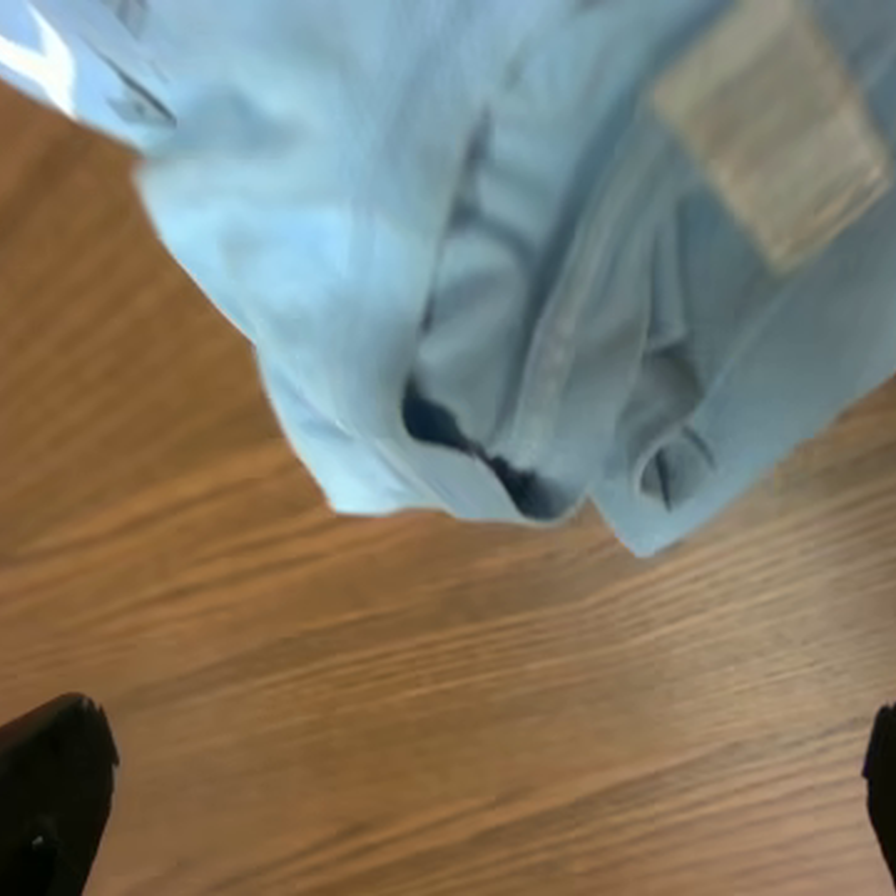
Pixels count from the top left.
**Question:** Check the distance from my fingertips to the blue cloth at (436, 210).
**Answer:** 14.2 cm

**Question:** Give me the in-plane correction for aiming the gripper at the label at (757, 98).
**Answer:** right 5.9 cm, then up 6.7 cm

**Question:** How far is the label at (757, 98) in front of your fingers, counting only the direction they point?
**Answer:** 12.2 cm

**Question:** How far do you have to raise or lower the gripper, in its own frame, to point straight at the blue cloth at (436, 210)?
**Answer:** up 4.1 cm

